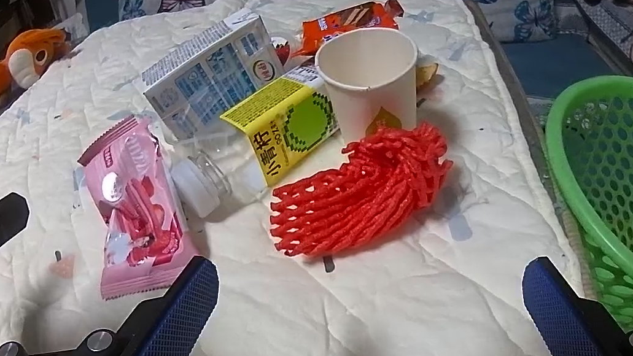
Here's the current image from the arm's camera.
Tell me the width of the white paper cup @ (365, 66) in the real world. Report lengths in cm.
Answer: Around 5.4 cm across.
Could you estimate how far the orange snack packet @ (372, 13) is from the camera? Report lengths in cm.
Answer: The depth is 32.0 cm.
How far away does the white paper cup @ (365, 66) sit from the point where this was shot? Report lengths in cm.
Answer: It's about 27.0 cm away.
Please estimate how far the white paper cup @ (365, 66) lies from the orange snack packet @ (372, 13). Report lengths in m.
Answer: 0.078 m
